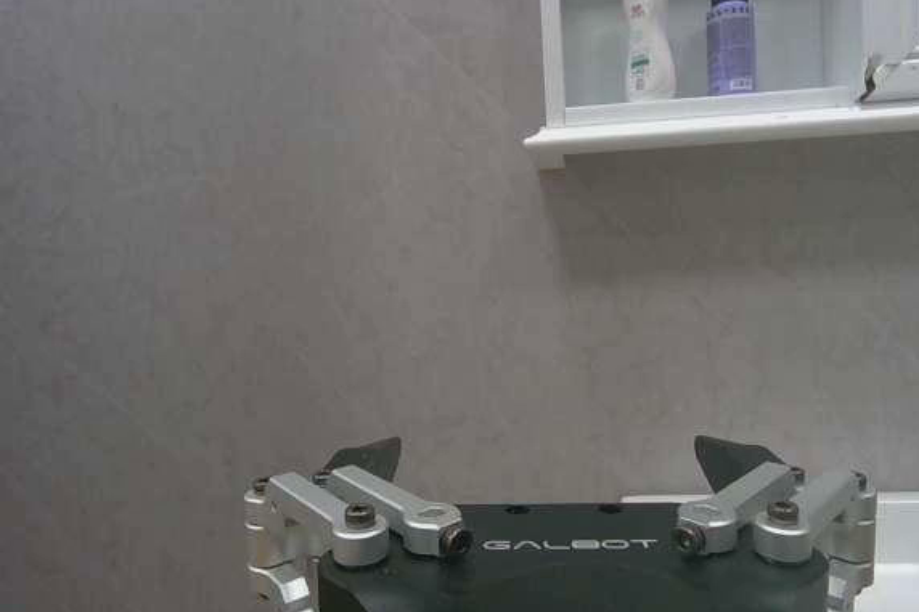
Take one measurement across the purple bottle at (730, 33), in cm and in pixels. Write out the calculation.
True size ≈ 4.2 cm
Edges: (706, 34), (753, 33)
Size in the image = √((753 - 706)² + (34 - 33)²) = 47 px
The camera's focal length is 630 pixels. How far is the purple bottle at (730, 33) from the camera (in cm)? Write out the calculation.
Distance = focal length × true size / size in the image = 630 × 4.2 / 47 = 56.3 cm
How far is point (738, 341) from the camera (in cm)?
67.3
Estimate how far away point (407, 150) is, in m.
0.701
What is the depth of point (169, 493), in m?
0.774
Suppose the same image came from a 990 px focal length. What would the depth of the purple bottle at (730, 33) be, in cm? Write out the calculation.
Distance = focal length × true size / size in the image = 990 × 4.2 / 47 = 88.5 cm
